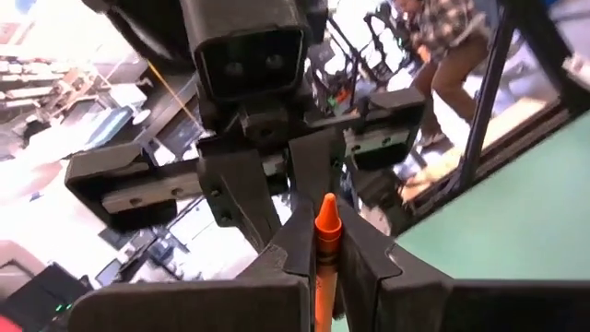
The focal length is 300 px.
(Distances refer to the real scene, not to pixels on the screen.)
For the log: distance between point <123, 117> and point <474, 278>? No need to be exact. 12 ft.
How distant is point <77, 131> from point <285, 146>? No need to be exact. 12 ft.
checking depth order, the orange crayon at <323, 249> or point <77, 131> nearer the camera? The orange crayon at <323, 249>.
